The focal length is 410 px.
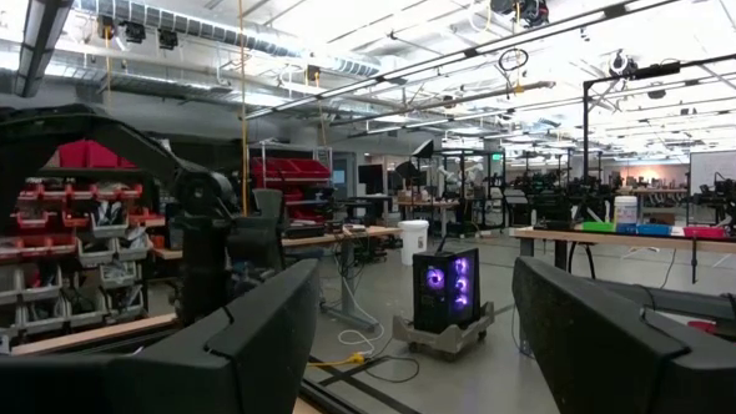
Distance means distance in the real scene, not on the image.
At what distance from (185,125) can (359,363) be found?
3.506m

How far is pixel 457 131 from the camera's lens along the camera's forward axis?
489.3 cm

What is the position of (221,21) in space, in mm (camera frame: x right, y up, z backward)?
(-1219, 1542, -3343)

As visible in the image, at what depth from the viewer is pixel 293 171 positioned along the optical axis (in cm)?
409.4

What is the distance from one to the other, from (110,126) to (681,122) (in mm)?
4826

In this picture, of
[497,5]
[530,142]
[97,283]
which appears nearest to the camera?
[97,283]

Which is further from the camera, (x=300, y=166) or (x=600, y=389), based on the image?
(x=300, y=166)

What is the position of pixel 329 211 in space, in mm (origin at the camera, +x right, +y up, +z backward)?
(-337, -38, -3608)

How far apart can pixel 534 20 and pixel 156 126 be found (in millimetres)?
3893

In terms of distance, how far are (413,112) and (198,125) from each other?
2.492 meters

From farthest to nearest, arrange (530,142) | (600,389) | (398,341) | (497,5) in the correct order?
(530,142), (497,5), (398,341), (600,389)

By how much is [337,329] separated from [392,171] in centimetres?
245.2

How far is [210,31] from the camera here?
337.7cm

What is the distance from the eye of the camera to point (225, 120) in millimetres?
4687

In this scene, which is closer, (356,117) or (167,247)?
(167,247)

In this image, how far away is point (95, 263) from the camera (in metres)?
1.734

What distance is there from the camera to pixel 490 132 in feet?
15.847

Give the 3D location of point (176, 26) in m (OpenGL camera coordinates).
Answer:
(-1.552, 1.462, -3.259)

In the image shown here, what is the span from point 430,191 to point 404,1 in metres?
2.126

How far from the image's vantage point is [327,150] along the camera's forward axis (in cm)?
470.9

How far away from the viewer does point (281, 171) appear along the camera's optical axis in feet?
13.169

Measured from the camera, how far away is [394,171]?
470.8cm

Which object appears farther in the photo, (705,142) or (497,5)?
(705,142)
